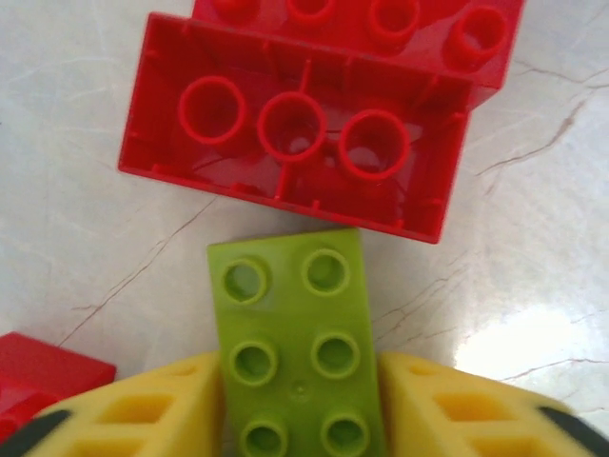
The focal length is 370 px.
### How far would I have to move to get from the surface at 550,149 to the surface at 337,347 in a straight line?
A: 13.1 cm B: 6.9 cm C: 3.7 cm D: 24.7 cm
B

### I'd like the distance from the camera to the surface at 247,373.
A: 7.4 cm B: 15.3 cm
A

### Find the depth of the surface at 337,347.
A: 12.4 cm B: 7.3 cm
B

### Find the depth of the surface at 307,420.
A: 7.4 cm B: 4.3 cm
A

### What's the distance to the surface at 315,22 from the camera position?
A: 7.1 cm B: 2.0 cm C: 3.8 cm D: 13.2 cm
A

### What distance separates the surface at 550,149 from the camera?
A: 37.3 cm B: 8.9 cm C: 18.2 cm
B

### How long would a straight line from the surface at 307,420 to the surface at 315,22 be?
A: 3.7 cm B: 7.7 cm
B

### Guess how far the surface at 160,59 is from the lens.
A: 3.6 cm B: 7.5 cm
B

